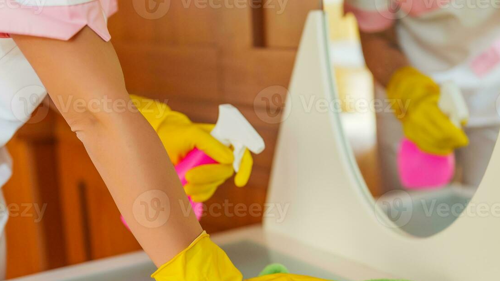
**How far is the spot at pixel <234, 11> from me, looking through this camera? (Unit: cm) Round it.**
168

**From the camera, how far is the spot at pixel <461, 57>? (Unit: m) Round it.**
1.27

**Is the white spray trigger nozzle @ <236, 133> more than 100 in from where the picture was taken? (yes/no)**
No.

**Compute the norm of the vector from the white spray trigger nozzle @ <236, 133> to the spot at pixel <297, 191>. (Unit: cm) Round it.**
26

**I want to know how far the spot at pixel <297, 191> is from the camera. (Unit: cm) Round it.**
150

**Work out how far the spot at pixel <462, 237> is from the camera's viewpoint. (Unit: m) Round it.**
1.22

